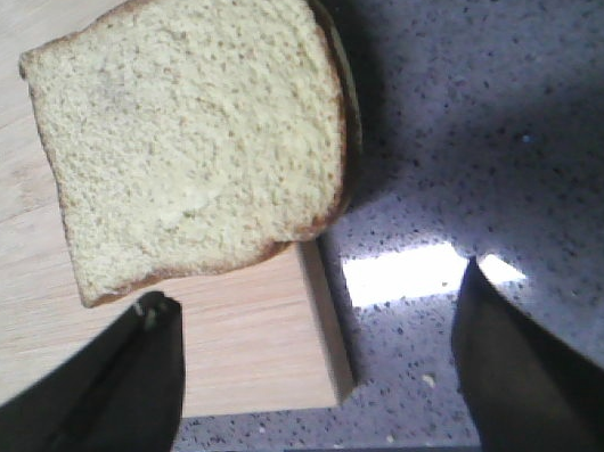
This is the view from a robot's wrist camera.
### How far does the cutting board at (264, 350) lie from the point of view of this shot? Write numbers in words.
two hundred twenty-six millimetres

### which way to nudge the arm for the cutting board, left or right
left

### Based on the hand-eye camera, up or down to aim at the cutting board?
down

